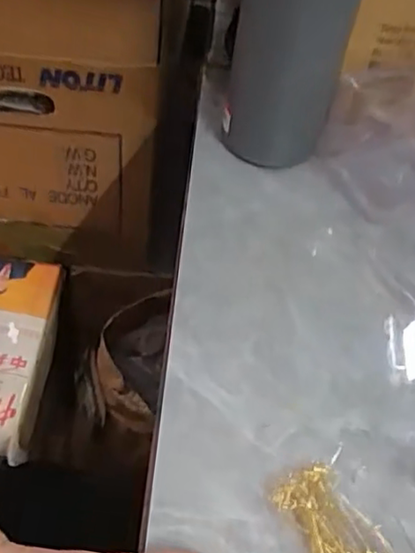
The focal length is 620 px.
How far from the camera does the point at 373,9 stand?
1.736ft

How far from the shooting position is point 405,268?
490 millimetres

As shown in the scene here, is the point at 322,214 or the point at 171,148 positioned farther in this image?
the point at 171,148

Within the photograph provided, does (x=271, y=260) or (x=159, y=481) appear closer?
(x=159, y=481)

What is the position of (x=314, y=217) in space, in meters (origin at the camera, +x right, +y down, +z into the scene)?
(0.087, -0.047, 0.517)

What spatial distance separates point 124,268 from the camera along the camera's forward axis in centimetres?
87.7

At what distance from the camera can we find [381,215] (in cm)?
51.8

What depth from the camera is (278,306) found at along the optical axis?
1.477 ft

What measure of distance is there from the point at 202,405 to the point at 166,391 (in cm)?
2.5

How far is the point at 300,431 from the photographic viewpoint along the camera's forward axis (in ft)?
1.25

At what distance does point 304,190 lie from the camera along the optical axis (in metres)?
0.53

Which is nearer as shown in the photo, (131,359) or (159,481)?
(159,481)

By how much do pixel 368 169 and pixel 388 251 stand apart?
0.08 m

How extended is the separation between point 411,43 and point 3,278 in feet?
1.72

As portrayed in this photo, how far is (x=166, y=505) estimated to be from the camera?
0.34 metres

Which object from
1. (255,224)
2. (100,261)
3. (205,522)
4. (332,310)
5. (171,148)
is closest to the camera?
(205,522)

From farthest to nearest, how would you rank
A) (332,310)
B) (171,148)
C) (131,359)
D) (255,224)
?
(171,148)
(131,359)
(255,224)
(332,310)

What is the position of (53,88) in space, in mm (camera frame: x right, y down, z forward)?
(-165, -199, 676)

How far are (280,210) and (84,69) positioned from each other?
0.28 metres

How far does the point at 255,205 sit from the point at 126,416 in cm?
33.6

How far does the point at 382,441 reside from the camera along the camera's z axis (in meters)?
0.38

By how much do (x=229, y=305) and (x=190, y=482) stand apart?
13.9 centimetres

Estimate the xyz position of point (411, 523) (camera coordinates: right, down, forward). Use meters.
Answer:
(0.117, 0.142, 0.348)
